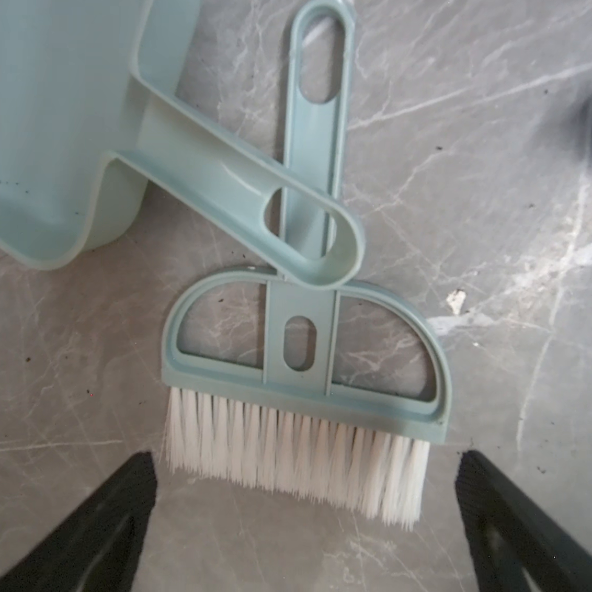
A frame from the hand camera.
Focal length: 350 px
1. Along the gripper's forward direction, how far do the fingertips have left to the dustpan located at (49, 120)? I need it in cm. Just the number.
8.2
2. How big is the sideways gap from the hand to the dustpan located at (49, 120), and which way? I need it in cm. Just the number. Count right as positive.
-9.5
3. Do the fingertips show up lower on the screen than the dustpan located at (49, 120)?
yes
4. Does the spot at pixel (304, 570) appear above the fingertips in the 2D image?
no
